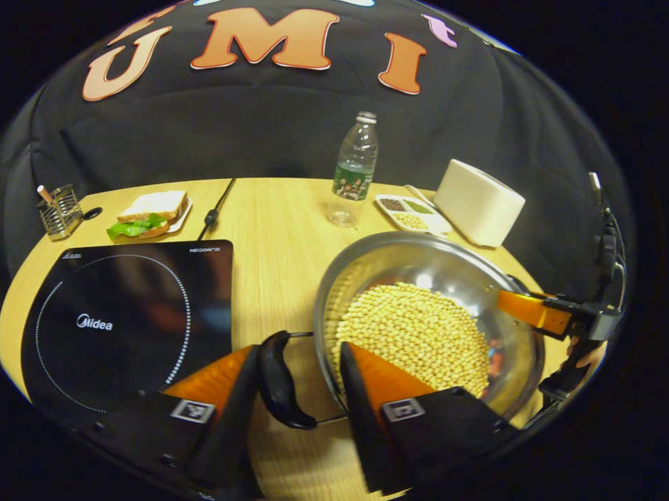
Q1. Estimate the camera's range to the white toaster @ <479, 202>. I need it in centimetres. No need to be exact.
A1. about 40 centimetres

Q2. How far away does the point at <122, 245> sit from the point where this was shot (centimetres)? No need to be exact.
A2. about 19 centimetres

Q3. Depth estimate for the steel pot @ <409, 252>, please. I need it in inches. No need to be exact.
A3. about 10 inches

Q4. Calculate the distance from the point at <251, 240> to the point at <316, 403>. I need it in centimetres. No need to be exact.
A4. about 26 centimetres

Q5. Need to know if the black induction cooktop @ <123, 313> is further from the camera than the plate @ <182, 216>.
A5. no

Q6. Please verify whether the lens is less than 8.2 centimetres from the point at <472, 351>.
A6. no

